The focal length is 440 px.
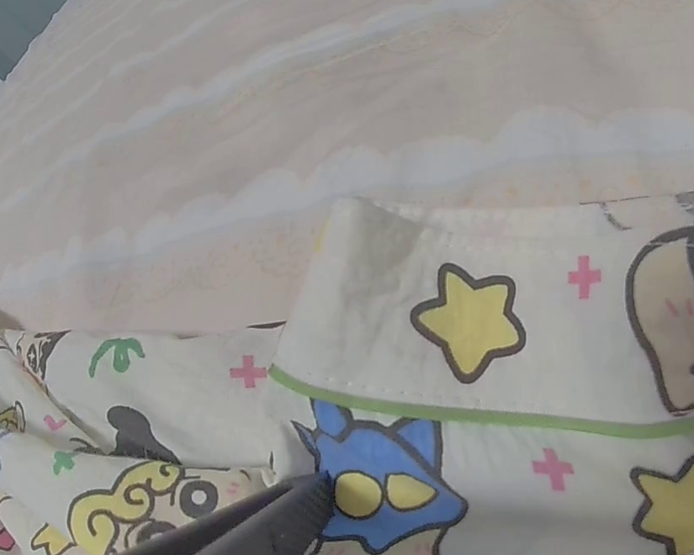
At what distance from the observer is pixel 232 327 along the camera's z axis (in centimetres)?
12.2

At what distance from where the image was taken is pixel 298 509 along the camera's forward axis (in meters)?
0.08

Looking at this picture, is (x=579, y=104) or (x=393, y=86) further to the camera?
(x=393, y=86)

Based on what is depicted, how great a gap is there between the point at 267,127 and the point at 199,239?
0.151 ft

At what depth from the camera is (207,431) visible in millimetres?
109

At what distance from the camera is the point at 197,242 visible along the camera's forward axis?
0.485ft

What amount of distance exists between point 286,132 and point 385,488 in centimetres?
11.6

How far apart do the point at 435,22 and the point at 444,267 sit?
0.10 m

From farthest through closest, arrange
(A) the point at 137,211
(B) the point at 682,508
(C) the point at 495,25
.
(A) the point at 137,211, (C) the point at 495,25, (B) the point at 682,508

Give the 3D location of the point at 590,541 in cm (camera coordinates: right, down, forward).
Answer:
(4.1, 5.1, 6.4)

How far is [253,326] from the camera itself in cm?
11.8

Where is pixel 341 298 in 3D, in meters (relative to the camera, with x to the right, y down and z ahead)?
(-0.001, 0.004, 0.091)

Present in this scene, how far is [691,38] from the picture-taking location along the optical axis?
8.8 centimetres

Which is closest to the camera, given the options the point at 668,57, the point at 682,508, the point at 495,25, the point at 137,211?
the point at 682,508

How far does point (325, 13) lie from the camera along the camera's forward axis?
18.6 cm

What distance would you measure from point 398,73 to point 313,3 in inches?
3.78

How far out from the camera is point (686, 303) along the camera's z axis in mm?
61

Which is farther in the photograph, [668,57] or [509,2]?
[509,2]

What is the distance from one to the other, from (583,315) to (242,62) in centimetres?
19.2

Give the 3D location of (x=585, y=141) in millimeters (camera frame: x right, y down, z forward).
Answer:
(56, -34, 92)

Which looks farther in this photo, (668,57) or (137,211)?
(137,211)

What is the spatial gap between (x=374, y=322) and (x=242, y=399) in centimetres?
3.9

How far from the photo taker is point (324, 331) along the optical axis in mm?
91
